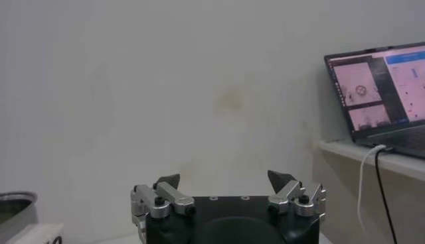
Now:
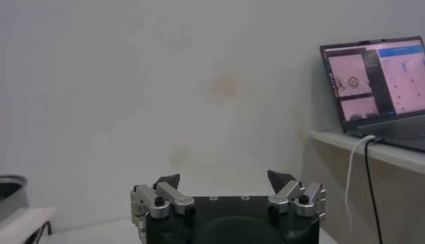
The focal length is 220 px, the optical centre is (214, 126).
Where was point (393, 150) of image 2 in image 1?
[405, 160]
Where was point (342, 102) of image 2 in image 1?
[350, 111]
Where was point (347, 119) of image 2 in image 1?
[356, 129]
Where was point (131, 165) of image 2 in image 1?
[139, 179]
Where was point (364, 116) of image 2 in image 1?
[374, 125]
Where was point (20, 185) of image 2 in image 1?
[30, 202]
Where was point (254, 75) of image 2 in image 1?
[258, 87]
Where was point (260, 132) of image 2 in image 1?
[267, 144]
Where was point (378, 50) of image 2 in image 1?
[385, 57]
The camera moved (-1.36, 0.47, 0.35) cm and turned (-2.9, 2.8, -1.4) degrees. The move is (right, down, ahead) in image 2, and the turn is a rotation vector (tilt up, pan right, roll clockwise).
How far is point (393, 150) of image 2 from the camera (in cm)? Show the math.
Match in image 1: (405, 160)
Lens distortion: small
Corrected for the turn = (405, 160) rotated by (2.9, -2.8, 1.4) degrees = (385, 152)
Parallax in x = 385 - 393 = -8 px, too small to triangulate
Depth by eye ≈ 44.1 cm
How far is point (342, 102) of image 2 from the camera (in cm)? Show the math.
Match in image 1: (350, 111)
Lens distortion: small
Corrected for the turn = (350, 111) rotated by (2.9, -2.8, 1.4) degrees = (337, 103)
Parallax in x = 337 - 342 = -5 px, too small to triangulate
Depth by eye ≈ 61.3 cm
